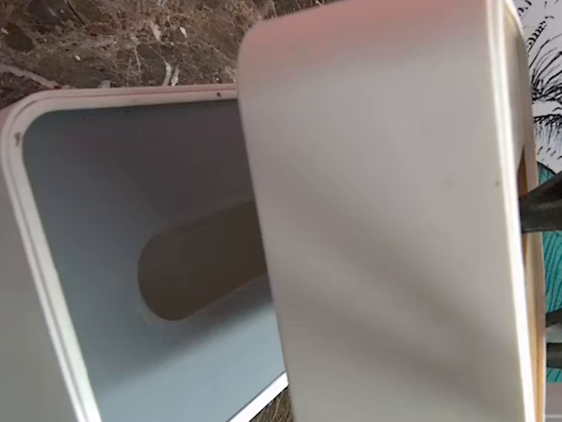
### Please report the distance between the lens and point column 31, row 157.
approx. 155 millimeters

### I want to know how far point column 421, row 292 is from the camera.
approx. 104 millimeters

### Does point column 263, row 16 lie farther from the camera than point column 124, row 150? Yes or no?
yes

### depth from camera for point column 2, row 142
approx. 152 millimeters

### what is the distance from camera to point column 352, row 290 minus the distance to point column 482, row 4
approx. 21 millimeters

### How much is the distance from point column 31, row 157 to point column 263, row 16?
approx. 444 millimeters

### Straight-line distance, point column 352, row 290 to point column 2, row 142?
approx. 102 millimeters

